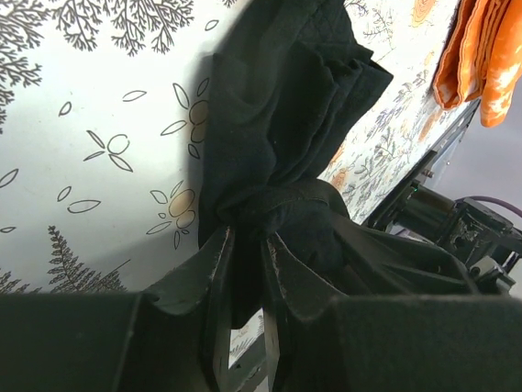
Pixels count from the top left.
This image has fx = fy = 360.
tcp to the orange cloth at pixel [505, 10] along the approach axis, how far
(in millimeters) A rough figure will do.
215 millimeters
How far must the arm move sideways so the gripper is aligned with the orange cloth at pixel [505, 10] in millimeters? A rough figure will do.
right by 208 millimeters
